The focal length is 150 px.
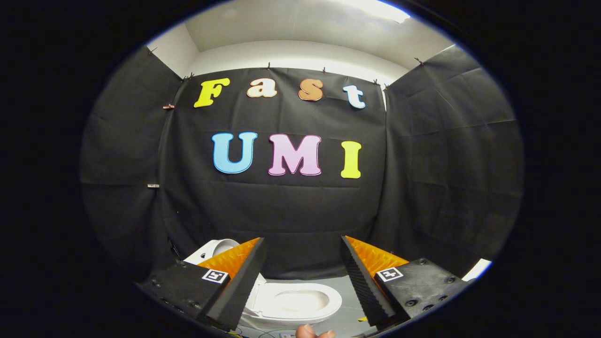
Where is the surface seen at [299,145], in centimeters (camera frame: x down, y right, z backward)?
(-24.5, -3.9, -108.2)

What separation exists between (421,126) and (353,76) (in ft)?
3.655

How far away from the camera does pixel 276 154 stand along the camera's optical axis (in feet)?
3.411

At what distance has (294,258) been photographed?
102.7 cm

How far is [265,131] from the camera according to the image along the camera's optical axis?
3.463ft

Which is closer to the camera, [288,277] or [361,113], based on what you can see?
[288,277]

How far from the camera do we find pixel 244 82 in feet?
3.612

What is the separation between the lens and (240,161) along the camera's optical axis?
99.5cm

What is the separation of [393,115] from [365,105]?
0.299 metres

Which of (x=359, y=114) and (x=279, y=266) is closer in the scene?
(x=279, y=266)

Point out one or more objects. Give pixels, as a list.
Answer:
- small white toilet (293, 303)
- floor (345, 318)
- white lid (219, 248)

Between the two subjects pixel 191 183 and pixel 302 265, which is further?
pixel 302 265

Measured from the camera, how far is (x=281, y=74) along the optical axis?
1177 millimetres

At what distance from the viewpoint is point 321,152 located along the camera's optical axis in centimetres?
110.2

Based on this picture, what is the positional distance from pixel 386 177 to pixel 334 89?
41.59 inches

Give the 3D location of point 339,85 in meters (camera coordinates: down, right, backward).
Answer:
(-1.035, 0.347, -1.276)

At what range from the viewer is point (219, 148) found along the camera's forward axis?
3.229 feet

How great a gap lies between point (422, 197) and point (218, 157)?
1.429m
